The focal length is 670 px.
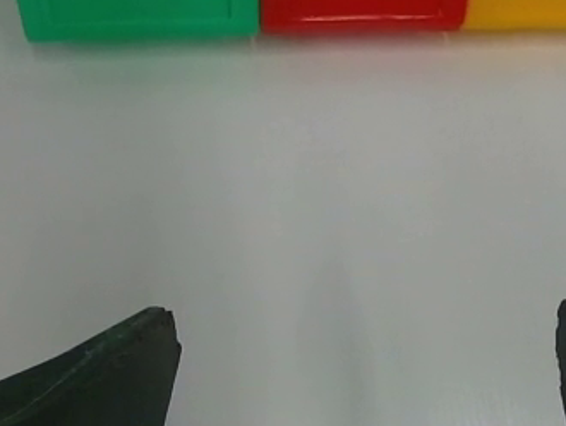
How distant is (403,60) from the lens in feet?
1.345

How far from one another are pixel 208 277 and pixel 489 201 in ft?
0.542

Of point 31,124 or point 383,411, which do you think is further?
point 31,124

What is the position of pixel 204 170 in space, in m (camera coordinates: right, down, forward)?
(-0.041, -0.022, 0.371)

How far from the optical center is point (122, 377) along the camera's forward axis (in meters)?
0.120

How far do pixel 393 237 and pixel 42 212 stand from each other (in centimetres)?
18.3

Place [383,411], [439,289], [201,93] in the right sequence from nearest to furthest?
[383,411] → [439,289] → [201,93]

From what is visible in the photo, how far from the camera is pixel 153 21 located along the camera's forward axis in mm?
368

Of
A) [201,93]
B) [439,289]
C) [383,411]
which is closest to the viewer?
[383,411]

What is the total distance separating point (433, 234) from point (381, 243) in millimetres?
31

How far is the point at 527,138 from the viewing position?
398 millimetres

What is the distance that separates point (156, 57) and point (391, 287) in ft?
0.611

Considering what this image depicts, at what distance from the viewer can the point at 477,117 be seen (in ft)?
1.312

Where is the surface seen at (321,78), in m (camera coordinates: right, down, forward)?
(0.024, -0.079, 0.400)

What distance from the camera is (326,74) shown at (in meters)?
0.401

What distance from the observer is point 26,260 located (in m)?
0.344

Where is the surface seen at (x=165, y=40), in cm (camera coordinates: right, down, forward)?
(-6.6, -9.9, 39.8)

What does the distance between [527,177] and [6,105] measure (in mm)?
294

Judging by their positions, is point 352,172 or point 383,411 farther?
point 352,172

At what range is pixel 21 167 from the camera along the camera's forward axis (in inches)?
14.25

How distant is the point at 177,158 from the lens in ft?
1.219

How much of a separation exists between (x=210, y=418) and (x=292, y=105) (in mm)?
178

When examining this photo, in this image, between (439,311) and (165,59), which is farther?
(165,59)
